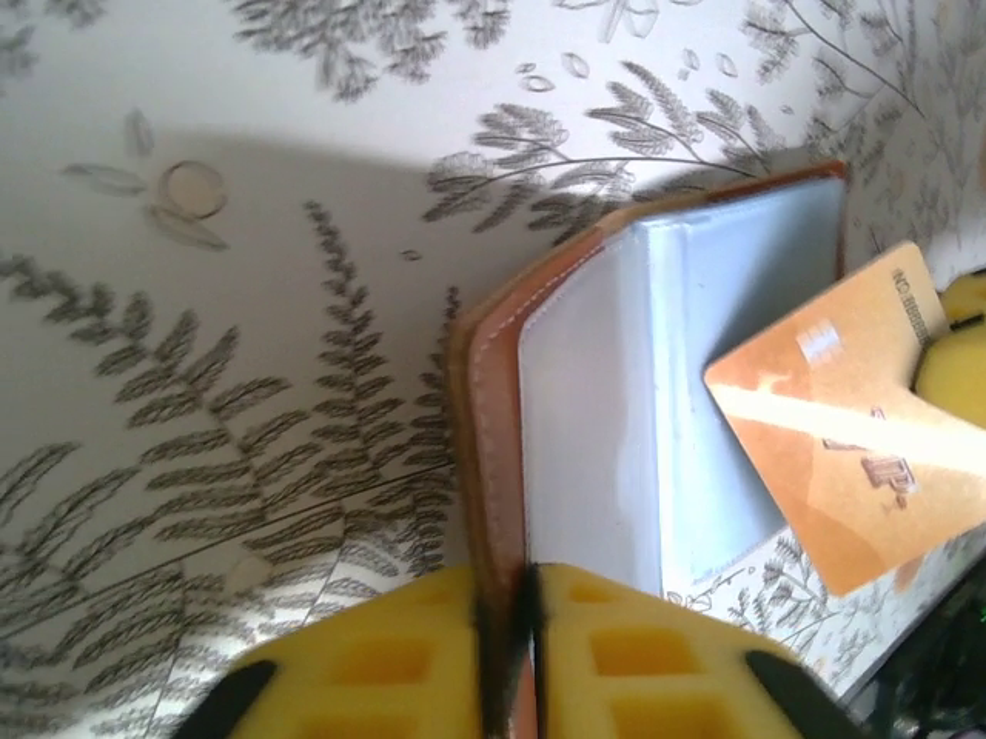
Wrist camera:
What is the vector from the point where the gripper's fingertips close together to the wallet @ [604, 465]? Camera axes: x right, y down, z forward. Unit: cm. Answer: (2.1, -1.4, 3.3)
